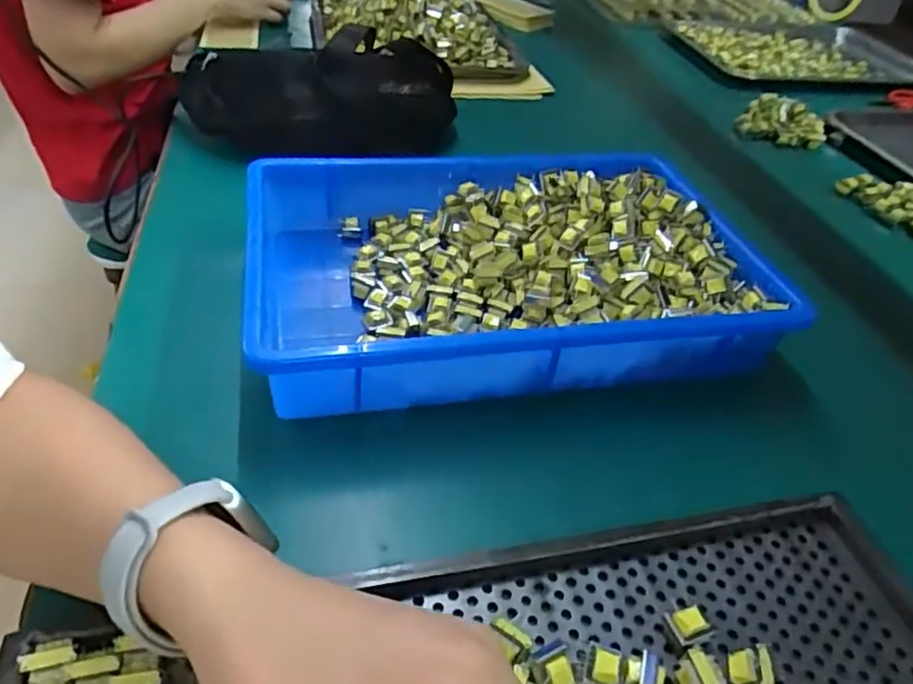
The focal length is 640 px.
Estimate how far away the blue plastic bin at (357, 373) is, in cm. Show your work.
Edges: (244, 316), (813, 309)
Actual size ≈ 43.0 cm
Apparent size = √((813 − 244)² + (316 − 309)²) = 569 px
Depth = focal length × actual size ÷ apparent size = 640 × 43.0 ÷ 569 = 48.4 cm
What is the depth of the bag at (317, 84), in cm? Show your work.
Edges: (178, 89), (451, 89)
Actual size ≈ 28.1 cm
Apparent size = 451 − 178 = 273 px
Depth = focal length × actual size ÷ apparent size = 640 × 28.1 ÷ 273 = 65.9 cm
